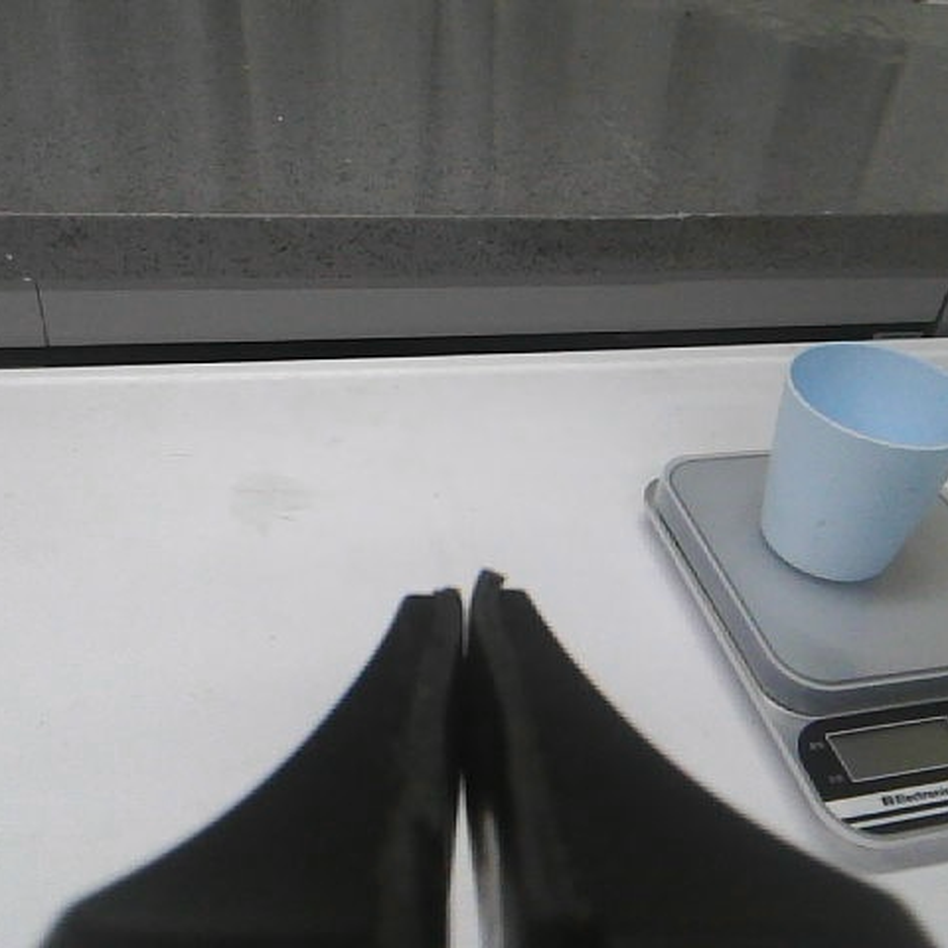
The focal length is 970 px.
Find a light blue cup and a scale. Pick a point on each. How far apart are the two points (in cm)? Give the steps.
Light blue cup: at (864, 486), depth ≈ 37.7 cm
Scale: at (937, 632), depth ≈ 39.8 cm
Gap across the image ≈ 7.2 cm
Depth gap = 39.8 - 37.7 = 2.1 cm
Total distance = sqrt(gap across the image^2 + depth gap^2) = sqrt(7.2^2 + 2.1^2) = 7.5 cm
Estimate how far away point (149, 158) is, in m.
0.583
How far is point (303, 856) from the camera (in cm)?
6.4
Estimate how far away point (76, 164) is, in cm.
56.7
